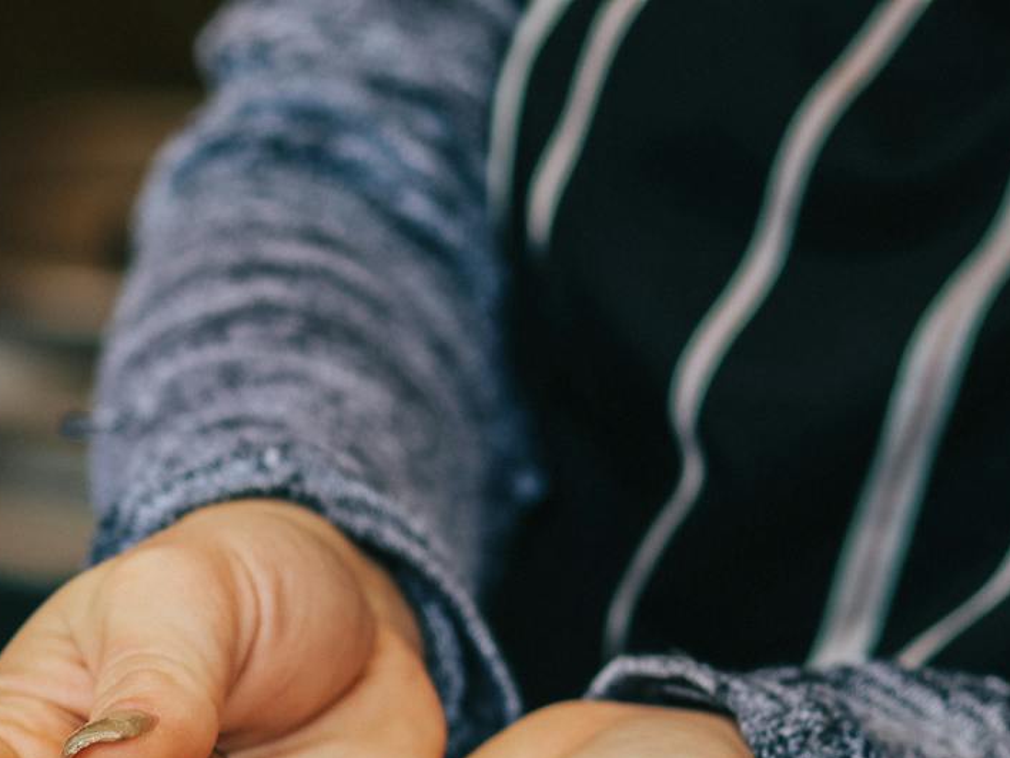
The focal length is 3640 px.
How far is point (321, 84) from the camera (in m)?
0.843
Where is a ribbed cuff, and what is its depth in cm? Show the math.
Pixel: (367, 527)
Edges: (187, 467), (515, 691)
Size in pixels = √((515 − 187)² + (691 − 467)²) = 397 px
True size ≈ 8.2 cm
Depth = focal length × true size / size in pixels = 3640 × 8.2 / 397 = 75.2 cm
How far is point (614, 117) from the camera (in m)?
0.815
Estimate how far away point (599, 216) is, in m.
0.821
